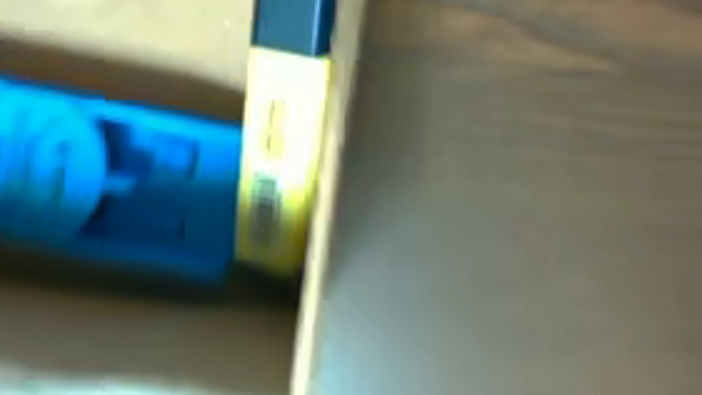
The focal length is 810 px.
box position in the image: column 326, row 201
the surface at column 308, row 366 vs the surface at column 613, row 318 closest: The surface at column 308, row 366.
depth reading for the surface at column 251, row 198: 0.263m.
